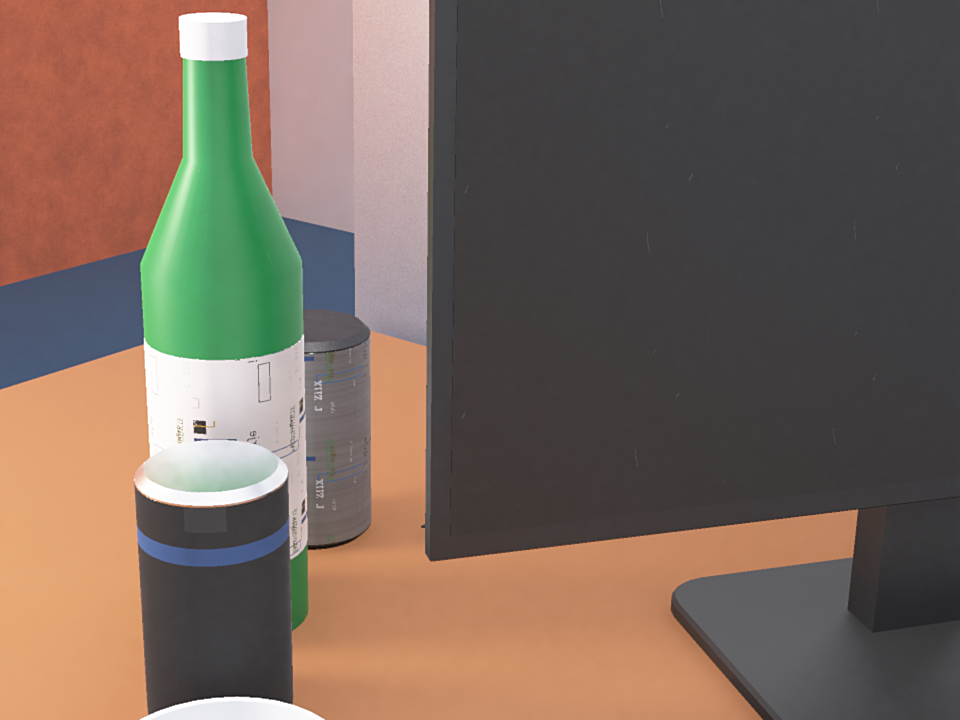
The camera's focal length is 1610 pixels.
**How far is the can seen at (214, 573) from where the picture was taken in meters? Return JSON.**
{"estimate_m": 0.677}

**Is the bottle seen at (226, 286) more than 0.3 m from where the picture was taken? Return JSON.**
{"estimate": true}

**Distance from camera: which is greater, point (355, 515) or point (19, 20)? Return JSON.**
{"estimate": "point (19, 20)"}

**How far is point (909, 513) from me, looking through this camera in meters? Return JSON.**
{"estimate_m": 0.778}

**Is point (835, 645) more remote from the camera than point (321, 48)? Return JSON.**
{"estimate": false}

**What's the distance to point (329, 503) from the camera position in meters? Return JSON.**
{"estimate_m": 0.882}

